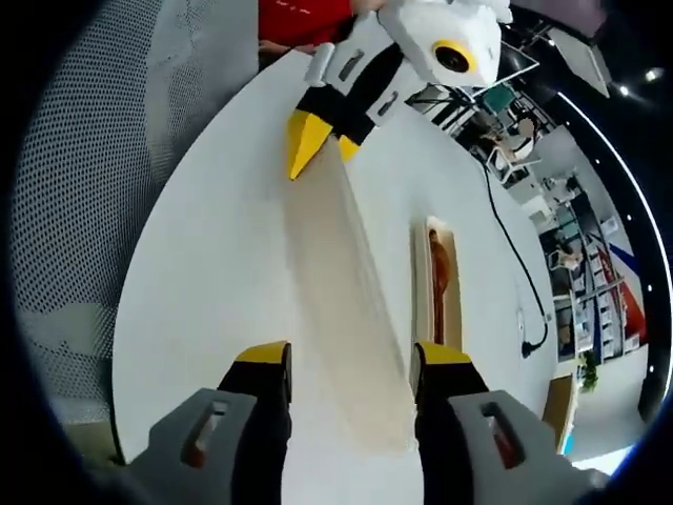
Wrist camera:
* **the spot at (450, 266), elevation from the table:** 1.9 cm
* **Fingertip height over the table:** 4.0 cm
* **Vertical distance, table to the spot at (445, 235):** 1.9 cm
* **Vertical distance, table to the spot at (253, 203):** 0.0 cm
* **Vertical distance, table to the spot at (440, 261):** 1.7 cm
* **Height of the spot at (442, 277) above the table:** 1.7 cm
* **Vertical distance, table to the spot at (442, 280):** 1.6 cm
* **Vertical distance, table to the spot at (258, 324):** 0.0 cm
